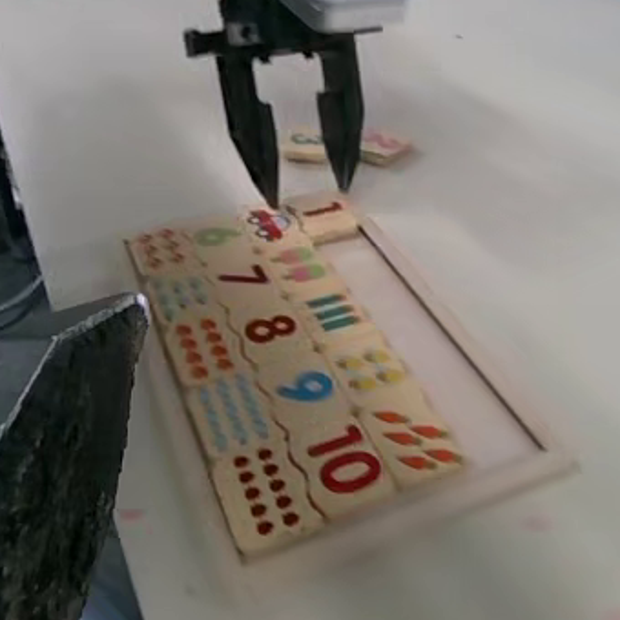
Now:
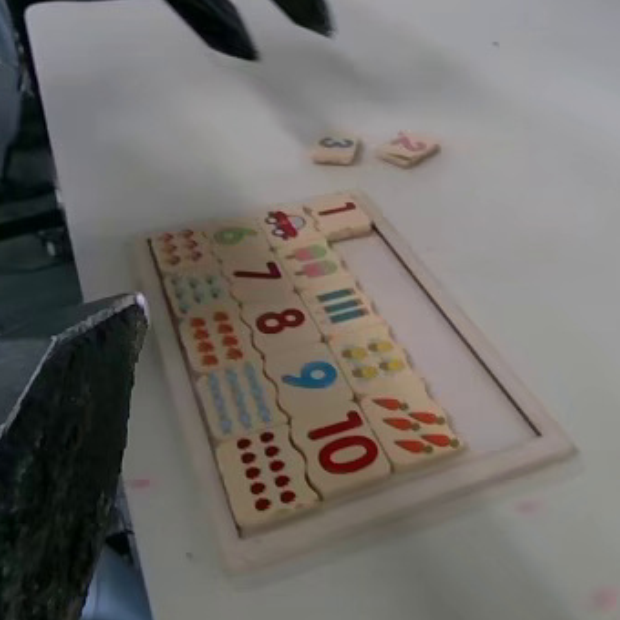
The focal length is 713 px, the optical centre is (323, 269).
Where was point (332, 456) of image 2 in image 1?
[334, 474]
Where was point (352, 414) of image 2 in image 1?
[352, 429]
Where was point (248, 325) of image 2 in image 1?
[237, 333]
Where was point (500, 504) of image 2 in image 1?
[510, 520]
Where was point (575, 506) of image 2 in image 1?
[584, 519]
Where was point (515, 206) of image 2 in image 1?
[495, 207]
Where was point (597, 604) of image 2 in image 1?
out of view
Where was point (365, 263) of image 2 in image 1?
[354, 267]
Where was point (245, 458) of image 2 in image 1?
[243, 478]
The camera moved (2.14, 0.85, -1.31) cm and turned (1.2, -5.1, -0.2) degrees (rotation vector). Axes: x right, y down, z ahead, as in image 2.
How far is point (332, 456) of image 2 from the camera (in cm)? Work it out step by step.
Same point in image 1: (334, 474)
Lens distortion: small
Without the rotation = (334, 474) rotated by (-1.2, 5.1, 0.2) degrees = (397, 492)
Disparity in x = 397 − 332 = 65 px
Pixels from centre = 397 − 323 = 74 px
Depth = (focal length × move right − pixels from centre × move ahead) / disparity = (713 × 2.14 − 74 × (-1.31)) / 65 = (1525.82 − (-96.94)) / 65 = 1622.76 / 65 = 25.0 cm
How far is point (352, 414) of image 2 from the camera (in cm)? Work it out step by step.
Same point in image 1: (352, 429)
Lens distortion: small
Without the rotation = (352, 429) rotated by (-1.2, 5.1, 0.2) degrees = (416, 446)
Disparity in x = 416 − 352 = 64 px
Pixels from centre = 416 − 323 = 93 px
Depth = (focal length × move right − pixels from centre × move ahead) / disparity = (713 × 2.14 − 93 × (-1.31)) / 64 = (1525.82 − (-121.83)) / 64 = 1647.65 / 64 = 25.7 cm
